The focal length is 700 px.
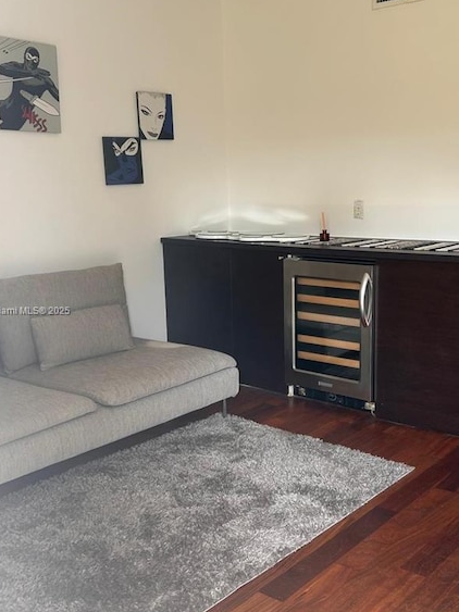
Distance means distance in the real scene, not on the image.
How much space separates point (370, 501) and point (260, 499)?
44 cm

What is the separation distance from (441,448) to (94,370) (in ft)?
5.61

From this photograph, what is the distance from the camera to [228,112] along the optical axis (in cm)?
489

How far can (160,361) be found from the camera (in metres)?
3.51

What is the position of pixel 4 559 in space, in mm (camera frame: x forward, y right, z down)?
(2455, -769, 871)

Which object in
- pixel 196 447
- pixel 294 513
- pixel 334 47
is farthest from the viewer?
pixel 334 47

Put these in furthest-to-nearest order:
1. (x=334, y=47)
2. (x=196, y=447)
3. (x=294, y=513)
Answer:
(x=334, y=47)
(x=196, y=447)
(x=294, y=513)

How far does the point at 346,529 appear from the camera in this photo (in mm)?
2568

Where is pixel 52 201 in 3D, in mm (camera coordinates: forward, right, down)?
(3912, -964, -571)

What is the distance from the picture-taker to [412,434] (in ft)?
11.5

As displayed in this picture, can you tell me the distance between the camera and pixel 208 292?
4.43 meters

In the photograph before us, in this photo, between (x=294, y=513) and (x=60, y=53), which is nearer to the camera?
(x=294, y=513)

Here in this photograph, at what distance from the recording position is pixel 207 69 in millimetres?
4736

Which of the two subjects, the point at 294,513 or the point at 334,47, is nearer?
the point at 294,513

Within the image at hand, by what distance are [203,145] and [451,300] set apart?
217 cm

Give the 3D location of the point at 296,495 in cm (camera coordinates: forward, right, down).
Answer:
(286, 28, 78)

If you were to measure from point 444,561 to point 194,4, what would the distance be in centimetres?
373

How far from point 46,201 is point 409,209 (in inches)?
81.2

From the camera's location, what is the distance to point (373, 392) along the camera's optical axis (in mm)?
3732

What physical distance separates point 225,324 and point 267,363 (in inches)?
15.0

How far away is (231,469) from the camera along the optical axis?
3.15 m

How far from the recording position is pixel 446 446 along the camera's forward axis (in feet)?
10.9

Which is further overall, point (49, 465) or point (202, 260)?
point (202, 260)
